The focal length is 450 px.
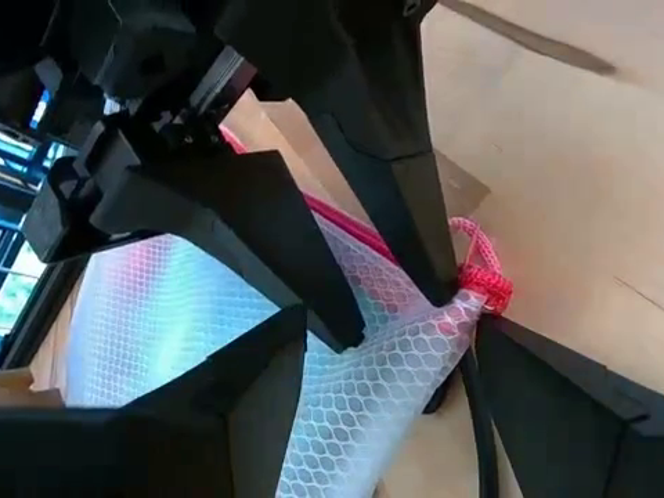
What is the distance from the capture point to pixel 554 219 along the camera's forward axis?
4.41 inches

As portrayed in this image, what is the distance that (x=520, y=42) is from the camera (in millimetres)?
137

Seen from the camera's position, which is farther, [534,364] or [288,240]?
[288,240]

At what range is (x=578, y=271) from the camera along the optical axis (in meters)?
0.104

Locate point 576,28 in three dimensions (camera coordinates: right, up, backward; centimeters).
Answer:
(6.9, 6.3, -12.4)

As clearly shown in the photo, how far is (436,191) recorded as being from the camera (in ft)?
0.333

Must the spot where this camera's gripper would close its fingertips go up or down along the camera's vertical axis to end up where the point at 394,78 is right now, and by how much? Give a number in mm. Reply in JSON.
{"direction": "up", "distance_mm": 56}

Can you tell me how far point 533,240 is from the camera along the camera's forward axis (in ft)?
0.376

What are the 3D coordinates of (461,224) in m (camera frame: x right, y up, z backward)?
(0.039, 0.007, -0.133)

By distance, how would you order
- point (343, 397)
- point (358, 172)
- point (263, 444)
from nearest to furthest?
point (263, 444) → point (358, 172) → point (343, 397)

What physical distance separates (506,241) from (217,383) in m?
0.087

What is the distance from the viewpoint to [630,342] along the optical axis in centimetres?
9.2

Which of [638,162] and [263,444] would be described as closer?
[263,444]

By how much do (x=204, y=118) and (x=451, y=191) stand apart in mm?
79

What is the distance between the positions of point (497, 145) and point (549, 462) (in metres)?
0.091

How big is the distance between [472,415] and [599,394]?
2.28 inches

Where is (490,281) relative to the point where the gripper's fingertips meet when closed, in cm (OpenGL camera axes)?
(2.6, 1.2, -0.4)

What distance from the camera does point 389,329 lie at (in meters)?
0.126

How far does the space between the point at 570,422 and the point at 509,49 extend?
0.118 m

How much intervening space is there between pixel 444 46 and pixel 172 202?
0.114 metres

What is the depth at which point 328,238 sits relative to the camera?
0.510 feet

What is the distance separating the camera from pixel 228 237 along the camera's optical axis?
0.114 m

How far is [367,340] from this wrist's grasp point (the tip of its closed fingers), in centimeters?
2.3

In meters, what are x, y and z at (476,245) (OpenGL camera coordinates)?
(0.042, 0.001, -0.127)

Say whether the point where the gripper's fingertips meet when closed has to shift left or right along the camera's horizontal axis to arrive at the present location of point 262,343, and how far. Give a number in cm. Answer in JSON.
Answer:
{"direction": "left", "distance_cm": 2.7}

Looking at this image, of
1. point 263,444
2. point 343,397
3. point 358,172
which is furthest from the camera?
point 343,397

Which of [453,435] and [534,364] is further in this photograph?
[453,435]
